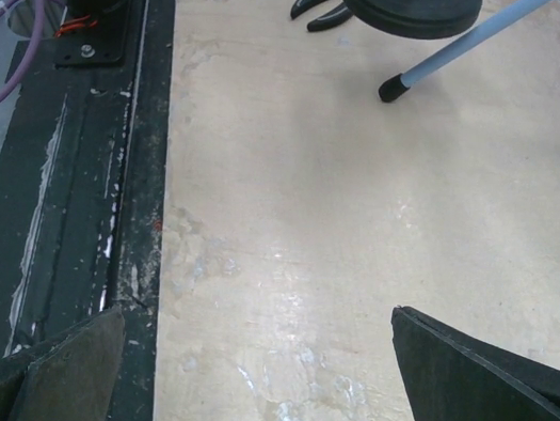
| farther from camera (the point at (136,13) vs the point at (34,220)) | the point at (136,13) |
| depth to the point at (424,327) | 0.12m |
| the point at (458,21) depth value | 0.34m |
| camera range to the point at (214,252) | 0.36m |
| depth to the point at (228,8) | 0.52m |
| the point at (220,68) depth value | 0.47m |
| Euclidean the point at (424,327)–the point at (214,252) | 0.26m |
